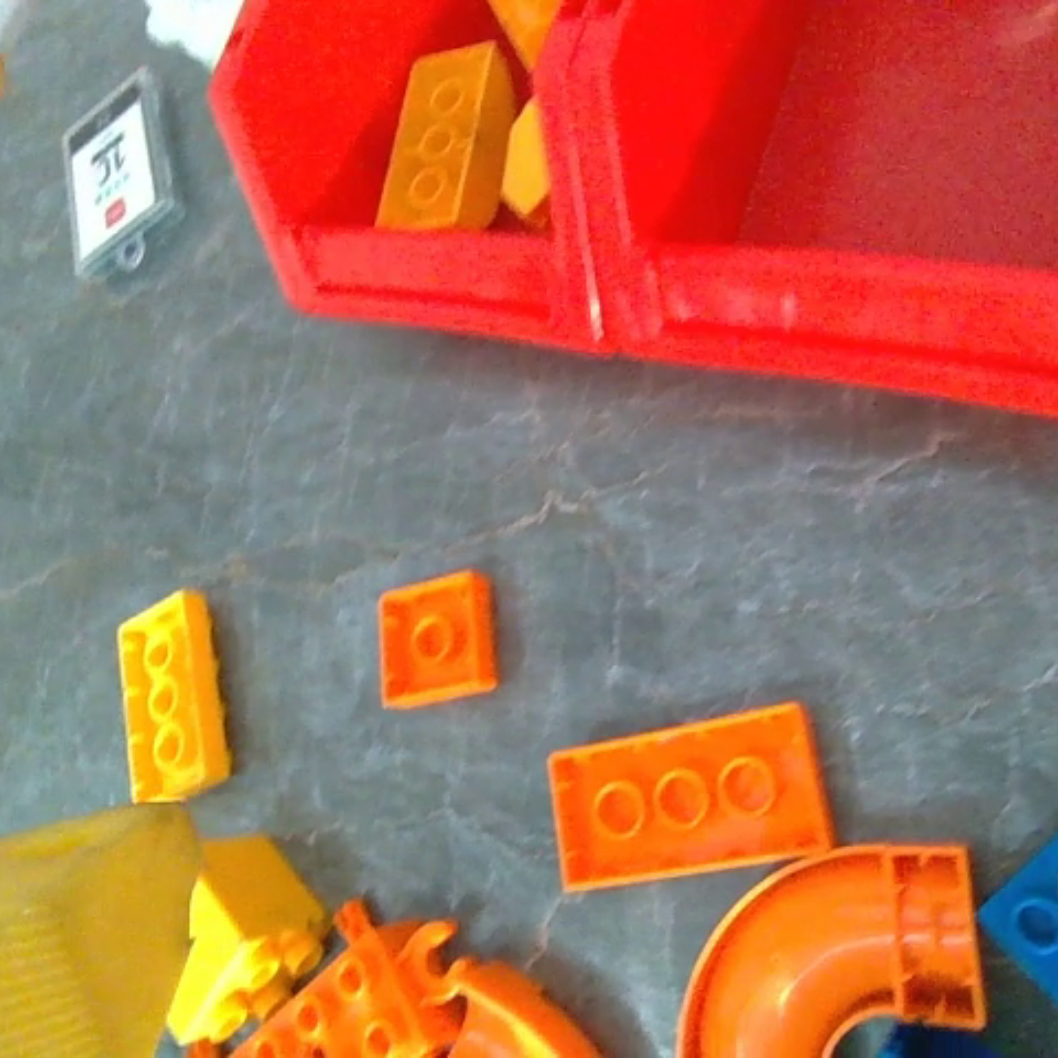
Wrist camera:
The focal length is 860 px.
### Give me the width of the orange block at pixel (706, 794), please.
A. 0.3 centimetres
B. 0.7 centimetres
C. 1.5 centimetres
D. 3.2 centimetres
D

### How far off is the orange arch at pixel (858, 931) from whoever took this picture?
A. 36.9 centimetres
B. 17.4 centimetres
B

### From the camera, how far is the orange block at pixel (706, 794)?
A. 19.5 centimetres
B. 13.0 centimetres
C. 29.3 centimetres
A

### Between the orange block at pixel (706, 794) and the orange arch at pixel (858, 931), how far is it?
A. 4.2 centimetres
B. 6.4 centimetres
A

